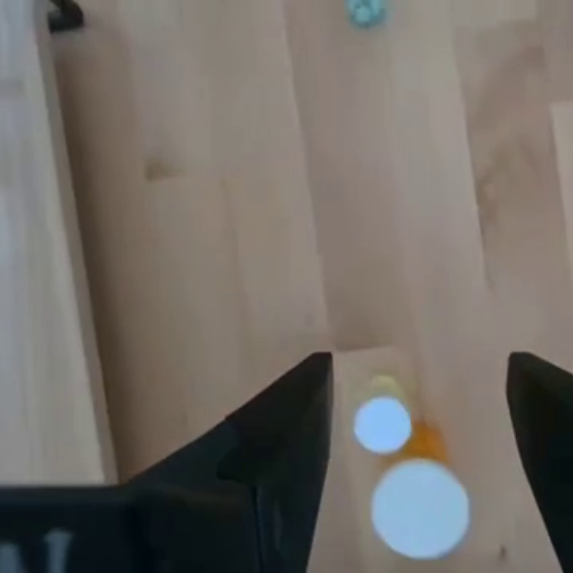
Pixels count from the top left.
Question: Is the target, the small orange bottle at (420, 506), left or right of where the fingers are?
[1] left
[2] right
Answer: 2

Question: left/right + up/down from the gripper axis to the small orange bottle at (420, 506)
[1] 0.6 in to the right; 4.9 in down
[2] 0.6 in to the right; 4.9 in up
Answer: 1

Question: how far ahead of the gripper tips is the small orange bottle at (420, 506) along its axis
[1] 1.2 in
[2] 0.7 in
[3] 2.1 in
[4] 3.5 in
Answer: 4

